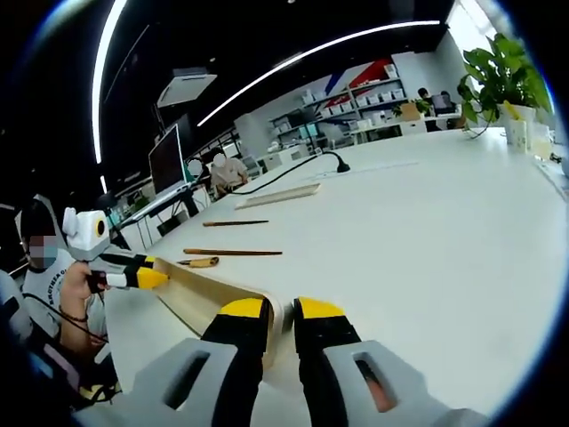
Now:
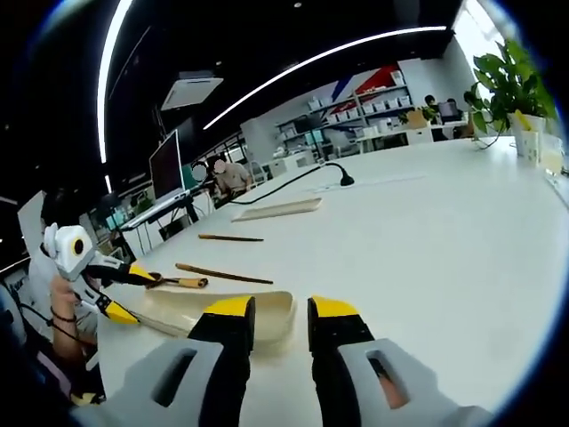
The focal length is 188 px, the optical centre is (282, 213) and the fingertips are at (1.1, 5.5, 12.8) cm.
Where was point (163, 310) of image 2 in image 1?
[176, 289]
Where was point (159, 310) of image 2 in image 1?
[173, 290]
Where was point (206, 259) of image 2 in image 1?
[214, 242]
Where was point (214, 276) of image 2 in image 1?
[225, 255]
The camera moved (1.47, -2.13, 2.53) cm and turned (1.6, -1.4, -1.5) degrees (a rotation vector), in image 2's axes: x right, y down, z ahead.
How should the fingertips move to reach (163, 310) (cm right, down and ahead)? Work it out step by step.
In image 1: (176, 289)
Lens distortion: too large to triangulate
Estimated depth ≈ 18.6 cm
Right of the camera ≈ -15.6 cm
Down from the camera ≈ 12.8 cm
From the fingertips = (right, down, depth) − fingertips = (-15.6, 12.8, 18.6) − (1.1, 5.5, 12.8) = (-16.7, 7.3, 5.8) cm
Would the fingertips close on that exact spot? no
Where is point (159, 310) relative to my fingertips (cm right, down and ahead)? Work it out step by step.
In image 1: (173, 290)
Lens distortion: too large to triangulate
Estimated depth ≈ 18.8 cm
Right of the camera ≈ -16.5 cm
Down from the camera ≈ 13.1 cm
From the fingertips = (right, down, depth) − fingertips = (-16.5, 13.1, 18.8) − (1.1, 5.5, 12.8) = (-17.6, 7.6, 6.0) cm
Would the fingertips close on that exact spot? no
